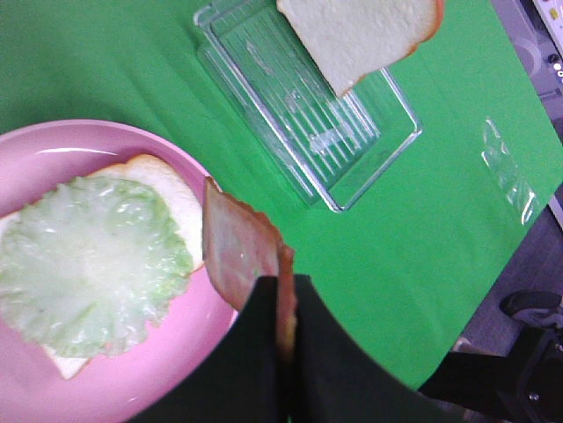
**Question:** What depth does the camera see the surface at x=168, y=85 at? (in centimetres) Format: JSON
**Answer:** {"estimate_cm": 35.0}

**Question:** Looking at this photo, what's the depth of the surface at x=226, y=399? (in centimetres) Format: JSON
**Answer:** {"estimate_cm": 6.4}

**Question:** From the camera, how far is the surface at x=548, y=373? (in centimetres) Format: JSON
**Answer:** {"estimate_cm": 47.1}

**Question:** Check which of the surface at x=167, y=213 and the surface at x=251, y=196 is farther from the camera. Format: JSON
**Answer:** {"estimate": "surface at x=251, y=196"}

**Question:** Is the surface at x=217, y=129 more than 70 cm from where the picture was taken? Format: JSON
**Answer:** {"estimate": false}

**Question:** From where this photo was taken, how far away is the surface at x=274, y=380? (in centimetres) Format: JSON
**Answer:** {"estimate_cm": 7.2}

